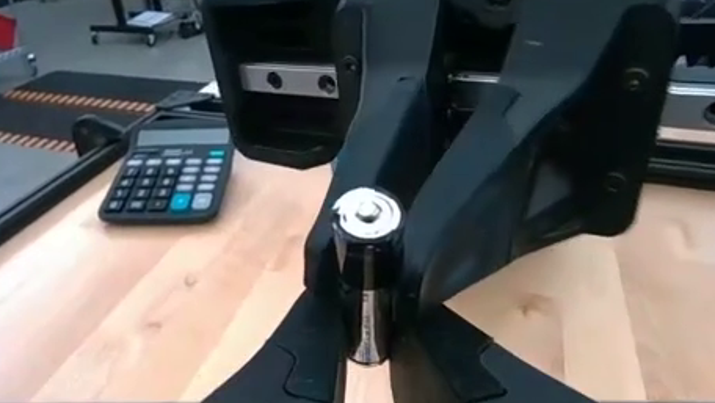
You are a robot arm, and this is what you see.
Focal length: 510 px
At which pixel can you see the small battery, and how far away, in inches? (362, 292), 3.4 inches
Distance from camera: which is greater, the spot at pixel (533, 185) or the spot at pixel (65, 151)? The spot at pixel (65, 151)
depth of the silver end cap About 3.4 inches
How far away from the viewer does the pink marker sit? I can't tell, because I don't see any pink marker.
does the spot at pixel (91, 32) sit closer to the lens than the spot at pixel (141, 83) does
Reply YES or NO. NO
